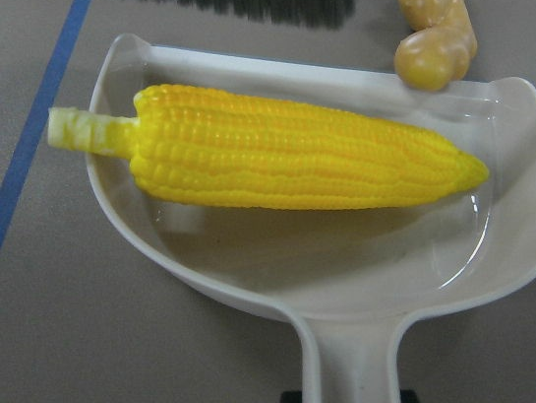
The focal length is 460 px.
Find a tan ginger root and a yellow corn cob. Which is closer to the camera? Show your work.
Tan ginger root: at (434, 57), depth: about 26.4 cm
Yellow corn cob: at (202, 146), depth: about 17.9 cm
Depths: 17.9 < 26.4
Closer to the camera: yellow corn cob
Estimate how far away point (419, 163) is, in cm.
21.8
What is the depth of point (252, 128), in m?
0.187
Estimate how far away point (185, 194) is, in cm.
18.4
